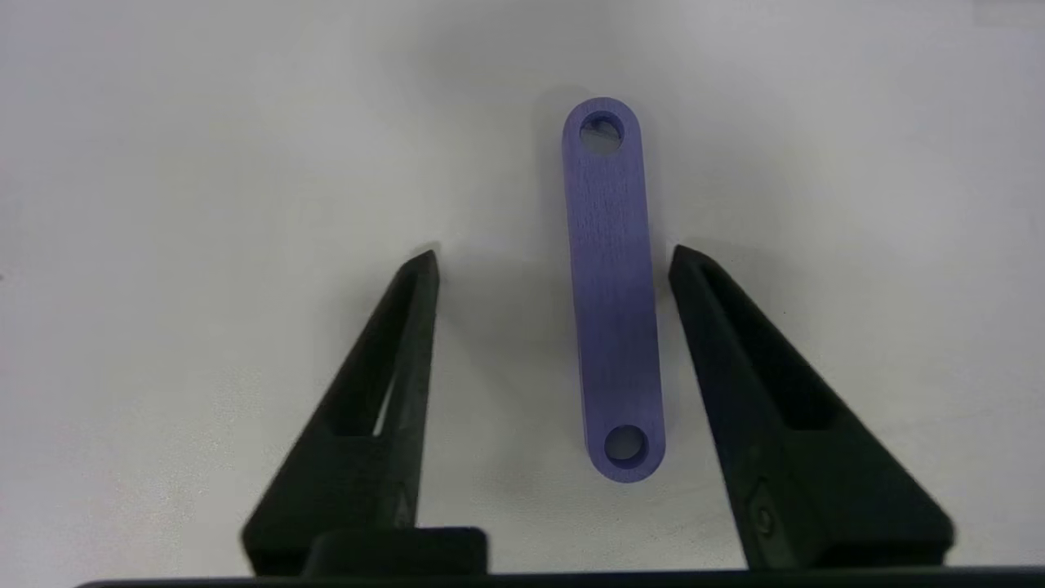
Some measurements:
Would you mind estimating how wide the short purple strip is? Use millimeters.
17 mm.
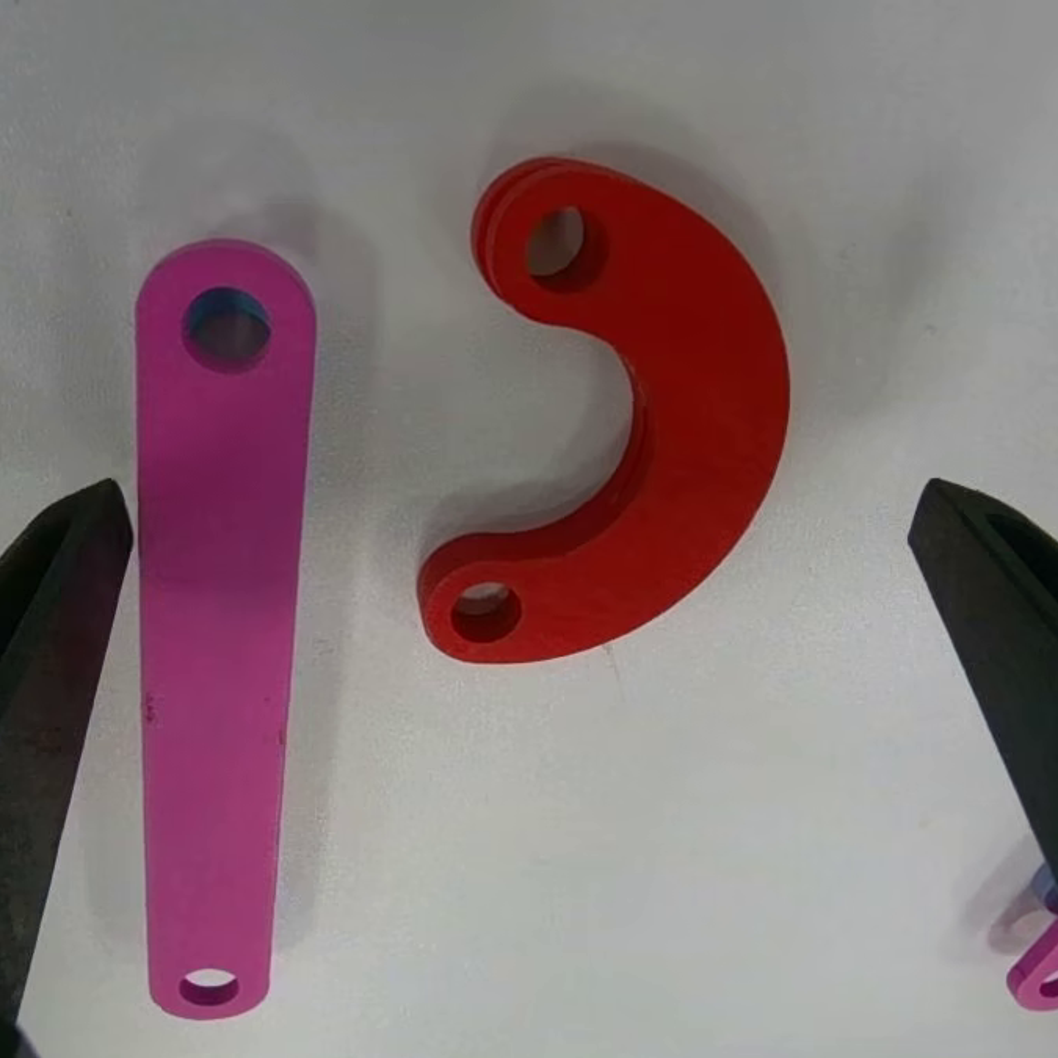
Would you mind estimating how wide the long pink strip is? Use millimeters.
20 mm.
